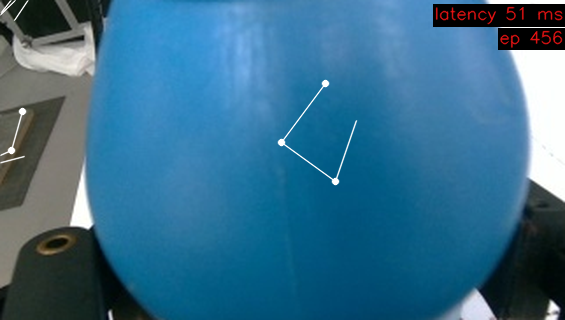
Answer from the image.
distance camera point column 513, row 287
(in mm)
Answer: Approximately 76 millimeters
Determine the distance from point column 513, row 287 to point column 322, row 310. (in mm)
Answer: Approximately 44 millimeters
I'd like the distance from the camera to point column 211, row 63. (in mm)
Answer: Approximately 50 millimeters
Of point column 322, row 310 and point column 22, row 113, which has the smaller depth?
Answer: Point column 322, row 310
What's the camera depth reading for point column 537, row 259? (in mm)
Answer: Approximately 74 millimeters
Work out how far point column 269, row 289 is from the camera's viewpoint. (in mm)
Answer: Approximately 56 millimeters
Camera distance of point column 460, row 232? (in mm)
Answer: Approximately 56 millimeters
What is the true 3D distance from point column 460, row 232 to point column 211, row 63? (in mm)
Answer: Approximately 43 millimeters
